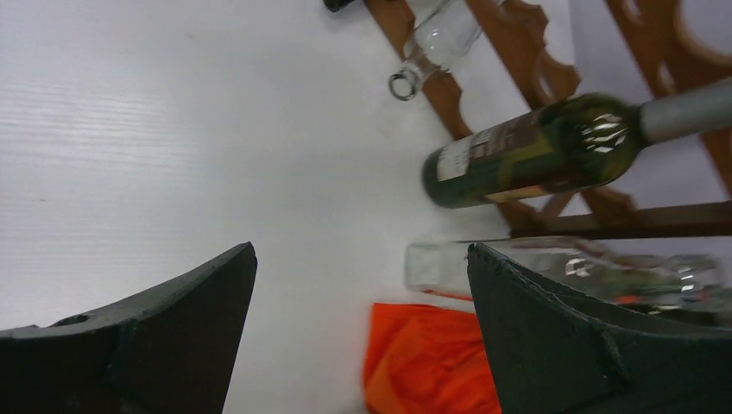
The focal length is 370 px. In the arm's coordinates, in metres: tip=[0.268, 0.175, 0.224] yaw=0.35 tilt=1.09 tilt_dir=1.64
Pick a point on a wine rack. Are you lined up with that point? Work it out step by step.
Wine rack: at (679, 65)
Spot straight below the gripper: (252, 254)
Error right in the picture ≈ 0.236 m
Error up in the picture ≈ 0.128 m
Picture right, in the arm's axes = (cos(yaw), sin(yaw)) = (cos(0.35), sin(0.35)) = (0.939, 0.343)
Picture up, in the arm's axes = (-sin(yaw), cos(yaw)) = (-0.343, 0.939)
Move = error right · picture right + error up · picture up = 0.236 · (0.939, 0.343) + 0.128 · (-0.343, 0.939) = (0.178, 0.201) m
Goal = tip + move = (0.268, 0.175) + (0.178, 0.201) = (0.446, 0.376) m
Distance to move = √(0.178² + 0.201²) = 0.268 m
Lined up (within 0.02 m)? 0.268 ≥ 0.02, so no
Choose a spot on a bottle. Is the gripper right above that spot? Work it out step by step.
Bottle: at (565, 148)
Spot straight below the gripper: (252, 254)
Error right in the picture ≈ 0.189 m
Error up in the picture ≈ 0.077 m
Picture right, in the arm's axes = (cos(yaw), sin(yaw)) = (cos(0.35), sin(0.35)) = (0.939, 0.343)
Picture up, in the arm's axes = (-sin(yaw), cos(yaw)) = (-0.343, 0.939)
Move = error right · picture right + error up · picture up = 0.189 · (0.939, 0.343) + 0.077 · (-0.343, 0.939) = (0.151, 0.137) m
Goal = tip + move = (0.268, 0.175) + (0.151, 0.137) = (0.419, 0.312) m
Distance to move = √(0.151² + 0.137²) = 0.204 m
Lined up (within 0.02 m)? 0.204 ≥ 0.02, so no
